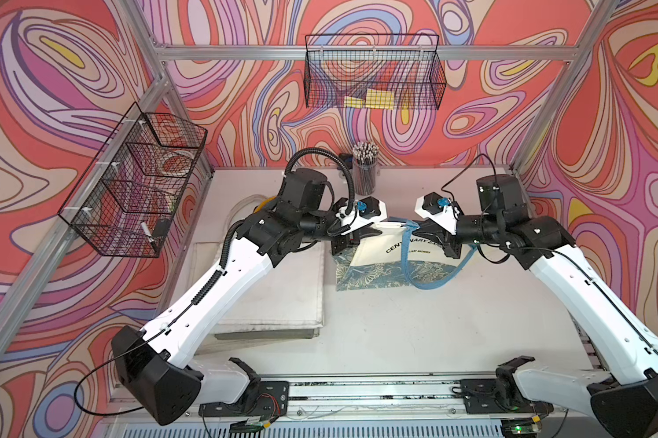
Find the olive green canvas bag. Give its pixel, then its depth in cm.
(249, 334), 80.7 cm
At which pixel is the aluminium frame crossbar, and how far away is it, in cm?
(195, 51), 91.0 cm
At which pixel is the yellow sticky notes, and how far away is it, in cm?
(374, 98), 93.3 cm
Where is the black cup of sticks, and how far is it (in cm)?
(366, 154), 101.7 cm
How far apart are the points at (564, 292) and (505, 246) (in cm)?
10.2
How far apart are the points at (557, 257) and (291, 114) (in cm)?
88.2
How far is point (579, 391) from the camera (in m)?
0.490
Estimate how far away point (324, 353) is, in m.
0.817
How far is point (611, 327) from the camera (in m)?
0.420
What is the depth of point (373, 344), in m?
0.828
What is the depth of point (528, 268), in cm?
51.6
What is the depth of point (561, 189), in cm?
101.7
